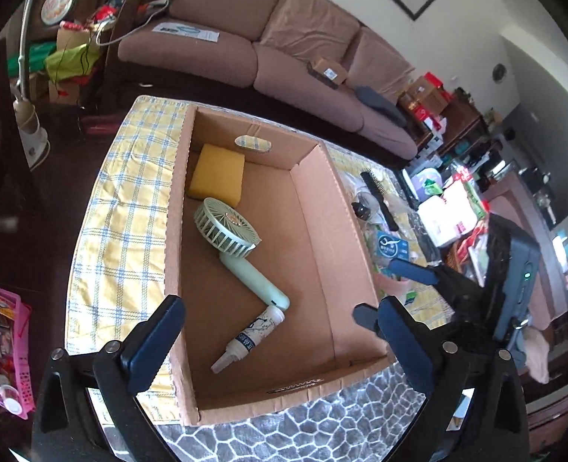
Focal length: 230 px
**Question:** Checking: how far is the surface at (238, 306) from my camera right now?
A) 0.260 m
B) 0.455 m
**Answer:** A

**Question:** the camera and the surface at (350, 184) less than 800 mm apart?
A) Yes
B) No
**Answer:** A

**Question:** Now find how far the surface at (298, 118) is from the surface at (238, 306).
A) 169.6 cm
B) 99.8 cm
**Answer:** B

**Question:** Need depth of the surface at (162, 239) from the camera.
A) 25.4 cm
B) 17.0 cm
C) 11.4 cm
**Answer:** A

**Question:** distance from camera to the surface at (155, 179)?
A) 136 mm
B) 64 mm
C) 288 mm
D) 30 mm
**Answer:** C

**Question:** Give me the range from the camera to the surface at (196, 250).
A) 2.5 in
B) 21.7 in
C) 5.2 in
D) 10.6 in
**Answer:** D

